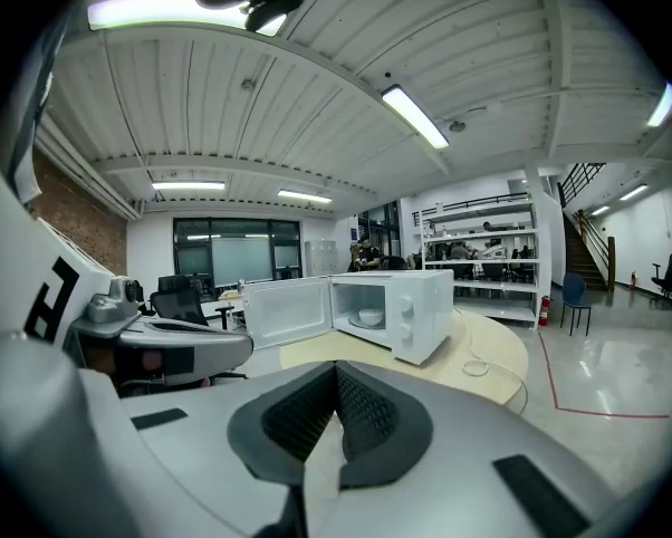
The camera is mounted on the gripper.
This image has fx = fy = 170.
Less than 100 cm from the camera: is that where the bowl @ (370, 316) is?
yes
